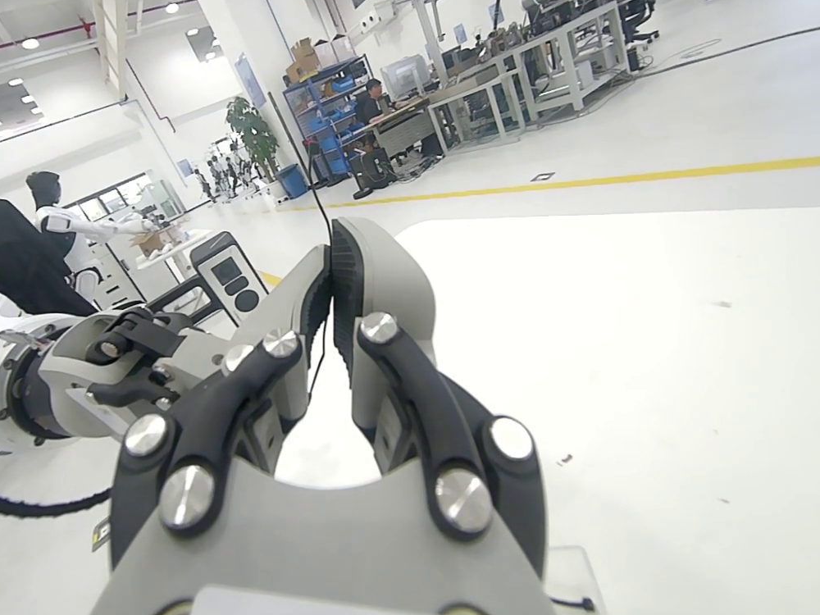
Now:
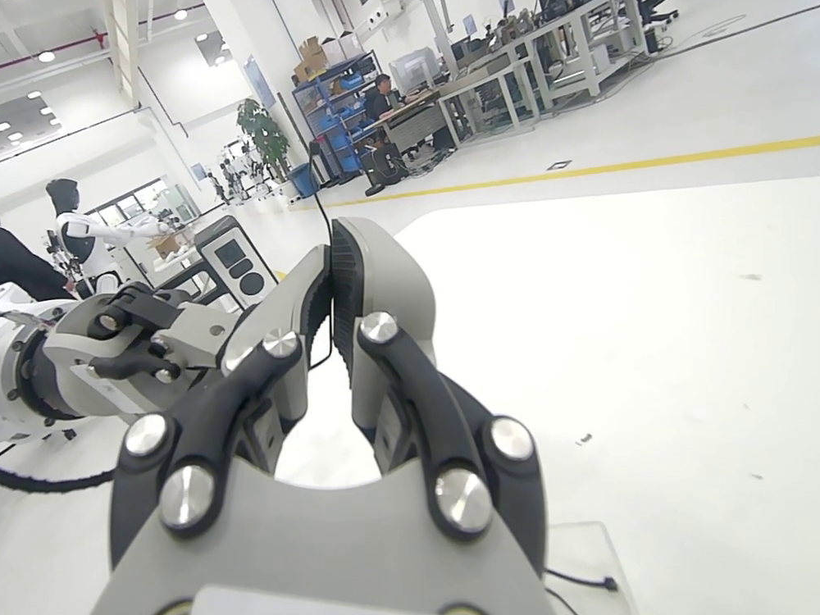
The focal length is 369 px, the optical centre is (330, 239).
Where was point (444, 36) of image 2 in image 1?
[435, 44]
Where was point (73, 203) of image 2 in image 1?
[54, 197]
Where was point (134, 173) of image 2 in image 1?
[117, 166]
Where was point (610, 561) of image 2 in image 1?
[588, 582]
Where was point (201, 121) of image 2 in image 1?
[189, 117]
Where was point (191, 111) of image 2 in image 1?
[179, 106]
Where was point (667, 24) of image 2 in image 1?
[648, 43]
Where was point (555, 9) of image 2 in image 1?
[543, 24]
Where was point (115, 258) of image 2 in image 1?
[96, 254]
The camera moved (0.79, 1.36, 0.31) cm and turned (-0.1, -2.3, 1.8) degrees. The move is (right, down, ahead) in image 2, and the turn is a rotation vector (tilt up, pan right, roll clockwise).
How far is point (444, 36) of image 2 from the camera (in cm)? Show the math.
Same point in image 1: (435, 44)
Lens distortion: small
Without the rotation = (435, 44) rotated by (0.1, 2.3, -1.8) degrees = (445, 37)
Disparity in x = 445 - 444 = 1 px, too small to triangulate
Estimated depth ≈ 401.2 cm
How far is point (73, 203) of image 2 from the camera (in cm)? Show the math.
Same point in image 1: (54, 197)
Lens distortion: small
Without the rotation = (54, 197) rotated by (0.1, 2.3, -1.8) degrees = (75, 206)
Disparity in y = 206 - 203 = 3 px, too small to triangulate
Estimated depth ≈ 256.9 cm
